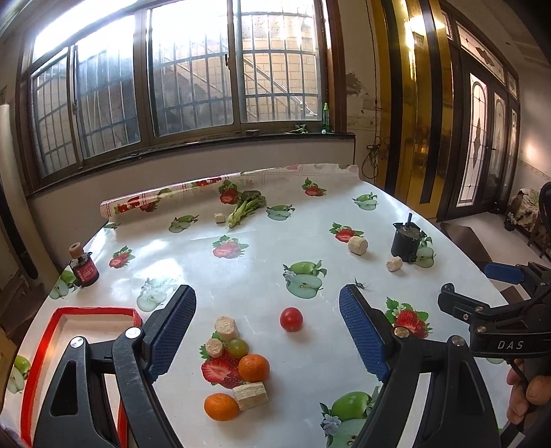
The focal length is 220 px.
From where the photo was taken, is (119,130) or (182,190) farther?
(119,130)

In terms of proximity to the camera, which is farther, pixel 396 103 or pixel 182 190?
pixel 396 103

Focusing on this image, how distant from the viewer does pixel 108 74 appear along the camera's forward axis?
38.26 inches

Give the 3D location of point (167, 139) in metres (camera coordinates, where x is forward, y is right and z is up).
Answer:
(1.271, -0.722, 0.576)

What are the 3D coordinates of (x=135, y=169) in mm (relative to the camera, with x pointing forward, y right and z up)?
(1192, -909, 365)

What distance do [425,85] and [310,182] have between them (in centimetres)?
110.0

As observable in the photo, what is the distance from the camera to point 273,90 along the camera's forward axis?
135.6cm

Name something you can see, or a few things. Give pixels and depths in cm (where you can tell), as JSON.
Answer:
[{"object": "red tray", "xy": [43, 344]}, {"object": "green grape", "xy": [237, 346], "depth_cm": 23.4}]

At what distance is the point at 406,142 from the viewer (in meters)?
1.17

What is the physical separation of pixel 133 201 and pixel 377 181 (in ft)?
5.11

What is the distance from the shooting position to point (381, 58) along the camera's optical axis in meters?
1.06

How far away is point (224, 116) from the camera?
1.38 meters

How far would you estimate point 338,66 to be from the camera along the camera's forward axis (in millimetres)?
1109

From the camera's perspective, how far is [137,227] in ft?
1.80

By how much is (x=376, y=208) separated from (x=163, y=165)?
1.24 meters

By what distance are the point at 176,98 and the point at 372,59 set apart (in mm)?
1388

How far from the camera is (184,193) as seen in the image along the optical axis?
61.8 cm

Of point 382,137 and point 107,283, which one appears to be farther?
point 382,137
